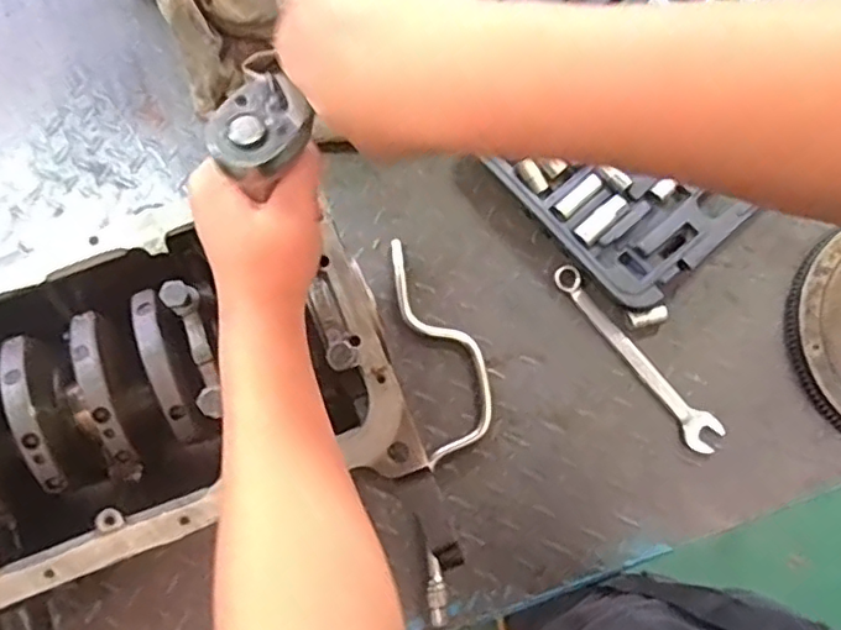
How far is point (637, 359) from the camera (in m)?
0.756
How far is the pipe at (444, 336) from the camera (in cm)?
75.9
